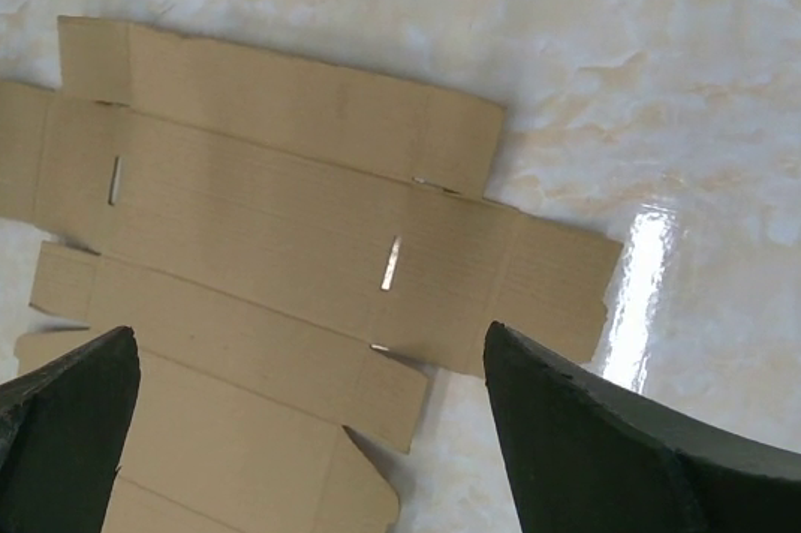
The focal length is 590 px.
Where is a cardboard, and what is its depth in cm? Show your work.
Location: (390, 126)
Edges: (263, 144), (284, 56)
Span in the image = sqrt((284 - 263)^2 + (144 - 56)^2) = 90 px
True span: about 4.8 cm
Depth = focal length * true span / span in the image = 590 * 4.8 / 90 = 31.5 cm
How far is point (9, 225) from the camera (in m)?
0.39
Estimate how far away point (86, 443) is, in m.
0.11
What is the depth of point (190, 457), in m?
0.36
